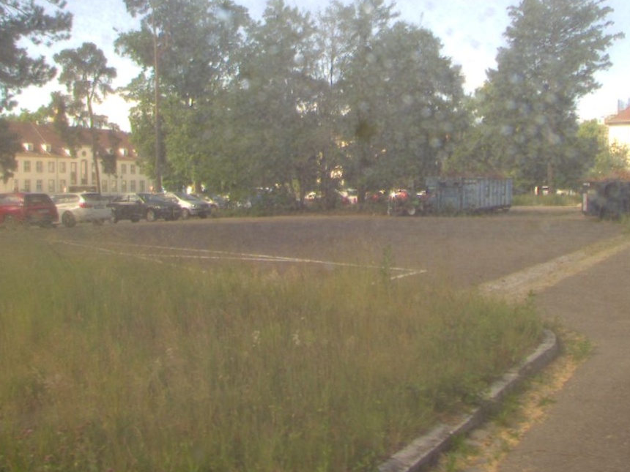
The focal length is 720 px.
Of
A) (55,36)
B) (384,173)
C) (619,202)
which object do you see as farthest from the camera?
(384,173)

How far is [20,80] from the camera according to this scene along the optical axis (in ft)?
72.9

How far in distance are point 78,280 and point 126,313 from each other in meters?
1.89

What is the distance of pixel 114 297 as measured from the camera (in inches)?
255

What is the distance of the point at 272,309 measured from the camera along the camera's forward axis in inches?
234

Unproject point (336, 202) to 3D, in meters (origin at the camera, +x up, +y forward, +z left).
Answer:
(1.68, 36.75, -1.11)

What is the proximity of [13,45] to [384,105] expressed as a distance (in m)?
16.4

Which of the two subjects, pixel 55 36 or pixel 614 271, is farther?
pixel 55 36

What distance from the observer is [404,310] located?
7.22 m

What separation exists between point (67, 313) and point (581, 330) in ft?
17.5

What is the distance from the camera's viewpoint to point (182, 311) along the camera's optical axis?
641 centimetres

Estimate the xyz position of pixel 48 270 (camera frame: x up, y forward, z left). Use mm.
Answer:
(-297, 6584, 2438)

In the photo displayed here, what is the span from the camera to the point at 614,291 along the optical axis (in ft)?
35.1

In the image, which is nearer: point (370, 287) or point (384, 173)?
point (370, 287)

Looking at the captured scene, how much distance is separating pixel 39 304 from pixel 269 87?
1082 inches

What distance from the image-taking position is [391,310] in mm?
6601

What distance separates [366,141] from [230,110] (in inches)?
348

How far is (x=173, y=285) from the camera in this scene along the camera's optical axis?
6.57 m

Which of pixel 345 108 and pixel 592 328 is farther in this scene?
pixel 345 108

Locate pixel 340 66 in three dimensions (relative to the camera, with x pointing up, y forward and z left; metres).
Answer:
(7.30, 31.88, -1.13)

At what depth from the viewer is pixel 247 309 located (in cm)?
625

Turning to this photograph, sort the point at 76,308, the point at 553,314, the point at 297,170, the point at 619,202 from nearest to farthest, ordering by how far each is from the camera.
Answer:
1. the point at 76,308
2. the point at 553,314
3. the point at 619,202
4. the point at 297,170

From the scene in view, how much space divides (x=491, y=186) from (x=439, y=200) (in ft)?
10.3
